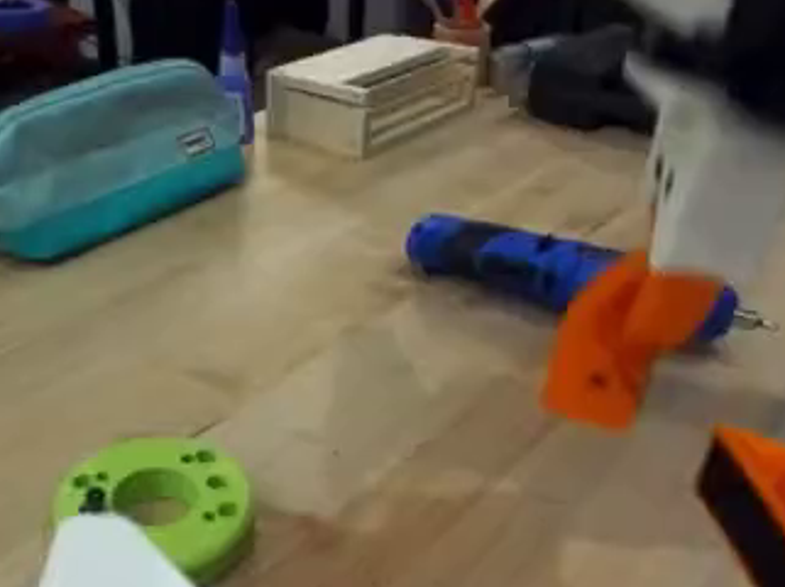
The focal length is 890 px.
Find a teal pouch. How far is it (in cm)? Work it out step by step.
Position in the image: (99, 150)
Endpoints: (68, 87), (128, 229)
Size in the image = √((128 − 68)² + (229 − 87)²) = 154 px
True size ≈ 10.2 cm
Depth = focal length × true size / size in the image = 890 × 10.2 / 154 = 58.9 cm
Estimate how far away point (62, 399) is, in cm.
49.1
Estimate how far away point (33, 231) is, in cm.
59.9
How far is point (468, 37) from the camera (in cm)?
90.8
